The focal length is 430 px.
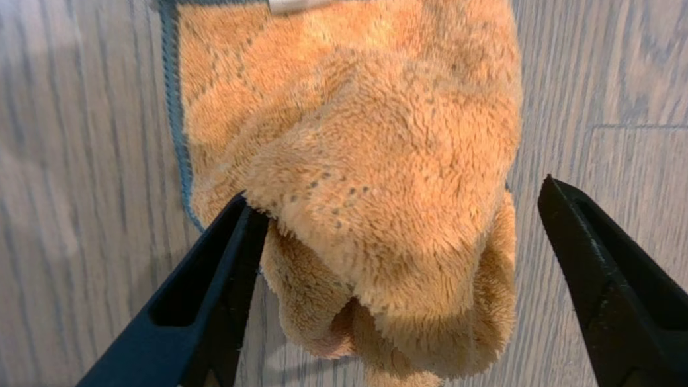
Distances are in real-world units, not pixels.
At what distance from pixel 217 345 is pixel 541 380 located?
20.7cm

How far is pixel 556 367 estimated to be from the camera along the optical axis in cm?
22.1

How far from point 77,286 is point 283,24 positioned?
12.9cm

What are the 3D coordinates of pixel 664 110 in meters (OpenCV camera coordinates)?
(0.145, -0.038, 0.183)

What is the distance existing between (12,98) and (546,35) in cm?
19.9

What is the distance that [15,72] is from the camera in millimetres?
152

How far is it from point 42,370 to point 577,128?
0.247 m

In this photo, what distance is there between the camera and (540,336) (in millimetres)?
212

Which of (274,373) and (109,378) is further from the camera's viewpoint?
(274,373)

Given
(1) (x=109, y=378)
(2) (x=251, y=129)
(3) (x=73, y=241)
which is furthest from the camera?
(3) (x=73, y=241)

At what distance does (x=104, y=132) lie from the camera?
0.528 ft

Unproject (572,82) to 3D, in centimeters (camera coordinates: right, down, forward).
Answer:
(9.7, -4.7, 17.5)

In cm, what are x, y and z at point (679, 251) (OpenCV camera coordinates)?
(17.2, 2.9, 20.5)

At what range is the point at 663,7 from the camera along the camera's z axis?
0.564ft

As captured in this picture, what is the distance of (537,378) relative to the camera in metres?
0.221

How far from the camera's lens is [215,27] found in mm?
151

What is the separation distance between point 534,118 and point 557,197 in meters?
0.080

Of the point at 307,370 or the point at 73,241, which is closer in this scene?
the point at 73,241

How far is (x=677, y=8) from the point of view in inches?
6.79

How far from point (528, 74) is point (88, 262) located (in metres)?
0.192

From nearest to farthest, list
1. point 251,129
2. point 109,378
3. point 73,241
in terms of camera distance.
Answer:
point 109,378
point 251,129
point 73,241

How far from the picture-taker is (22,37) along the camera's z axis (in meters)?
0.150

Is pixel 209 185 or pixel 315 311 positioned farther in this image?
pixel 209 185
